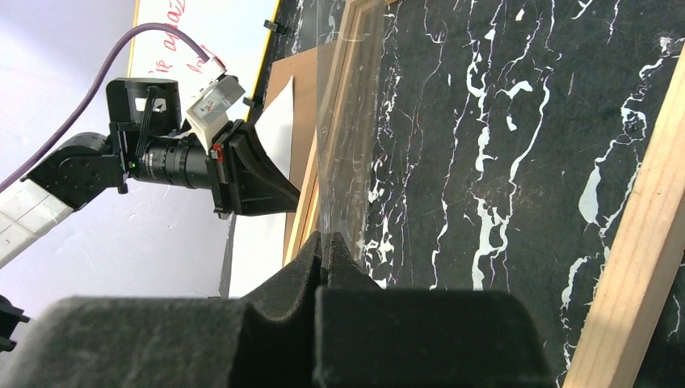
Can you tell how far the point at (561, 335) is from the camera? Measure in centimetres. It's 16.6 cm away.
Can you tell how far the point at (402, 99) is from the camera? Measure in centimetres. It's 30.3 cm away.
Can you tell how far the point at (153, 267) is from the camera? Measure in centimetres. It's 81.7 cm away.
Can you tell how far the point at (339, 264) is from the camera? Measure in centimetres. It's 10.1 cm away.
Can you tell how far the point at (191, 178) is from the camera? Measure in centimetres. It's 39.3 cm away.
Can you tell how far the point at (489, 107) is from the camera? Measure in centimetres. It's 22.2 cm away.
